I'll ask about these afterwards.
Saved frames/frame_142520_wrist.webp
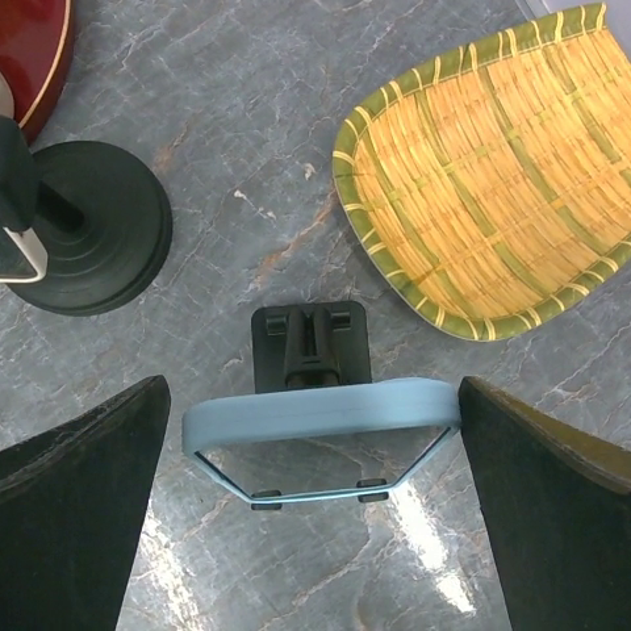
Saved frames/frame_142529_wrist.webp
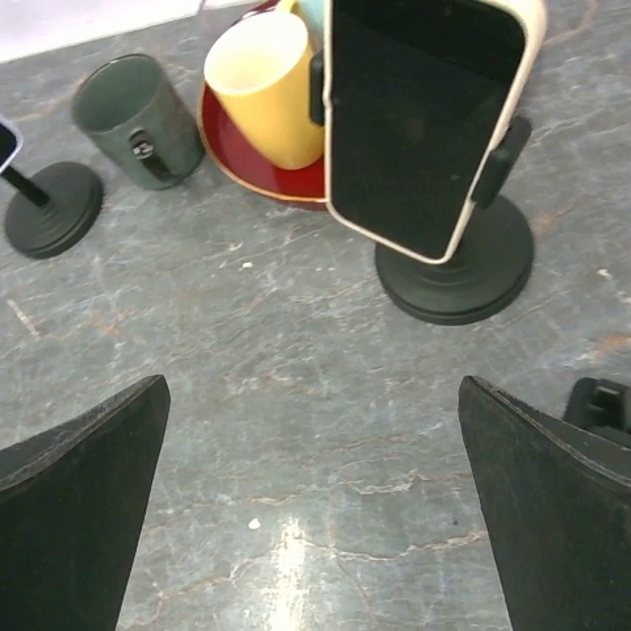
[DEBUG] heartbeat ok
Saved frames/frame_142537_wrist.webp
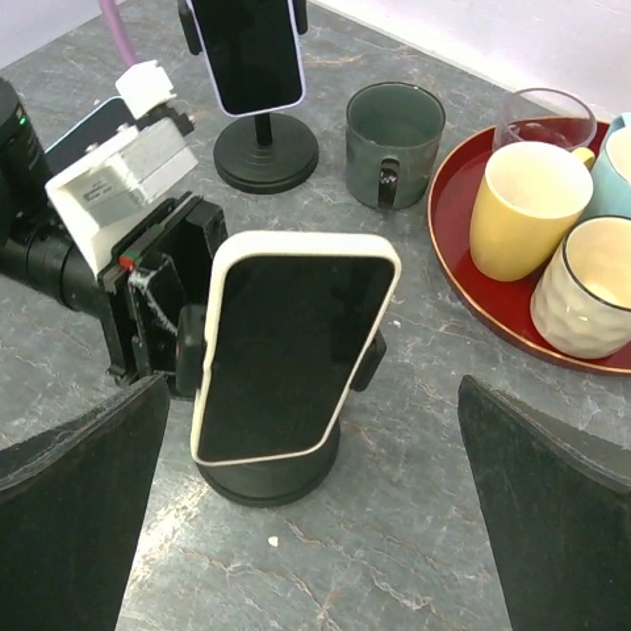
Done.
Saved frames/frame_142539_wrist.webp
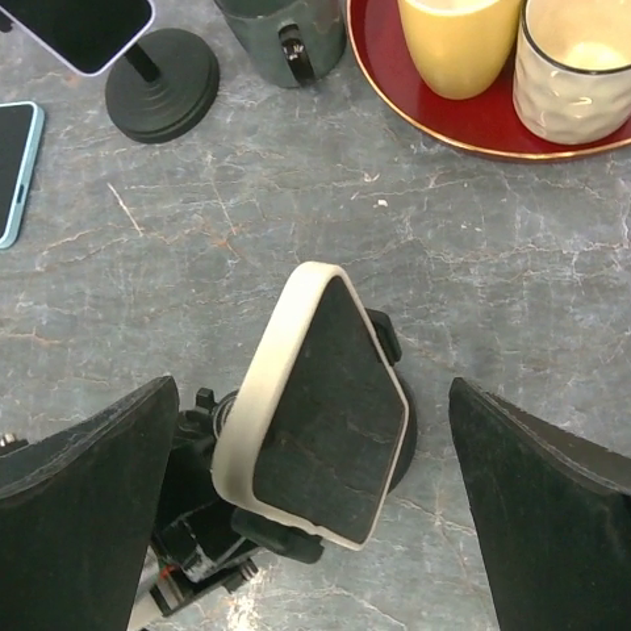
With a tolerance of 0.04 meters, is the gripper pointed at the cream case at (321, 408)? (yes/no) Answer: Yes
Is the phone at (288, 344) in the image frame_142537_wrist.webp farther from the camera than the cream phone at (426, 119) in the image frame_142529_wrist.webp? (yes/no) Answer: Yes
